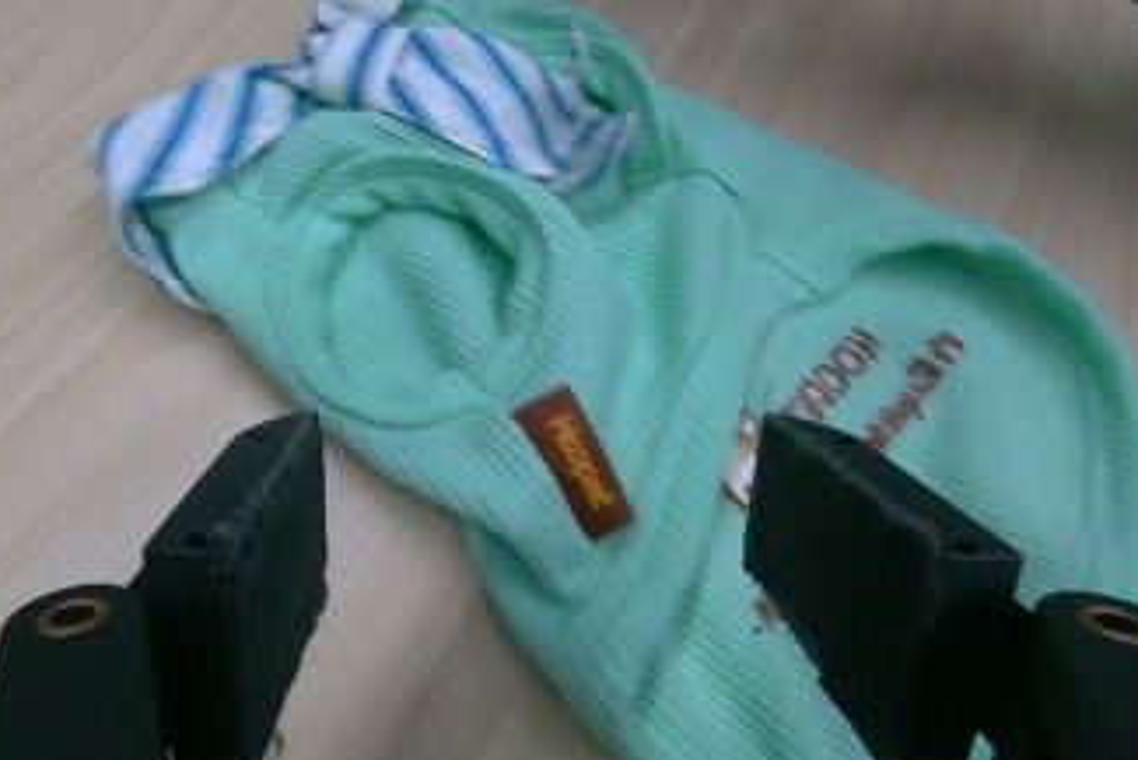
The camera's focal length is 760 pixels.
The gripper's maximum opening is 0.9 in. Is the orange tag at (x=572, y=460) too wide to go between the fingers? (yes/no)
no
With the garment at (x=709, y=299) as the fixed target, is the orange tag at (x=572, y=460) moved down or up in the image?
up
